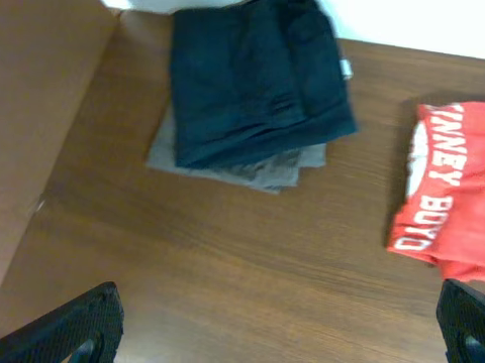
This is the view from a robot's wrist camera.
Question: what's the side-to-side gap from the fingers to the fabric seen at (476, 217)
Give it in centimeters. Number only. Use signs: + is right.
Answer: 25.6

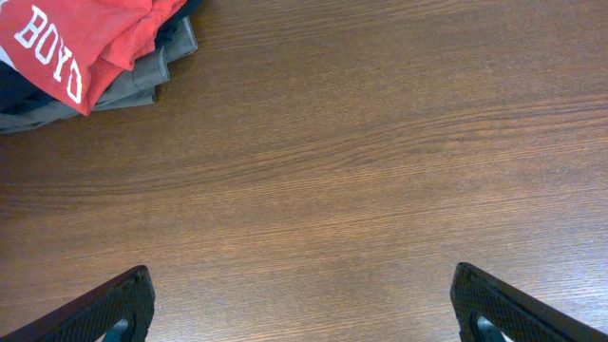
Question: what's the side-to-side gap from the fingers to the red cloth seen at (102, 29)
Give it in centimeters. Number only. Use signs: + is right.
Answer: -21.2

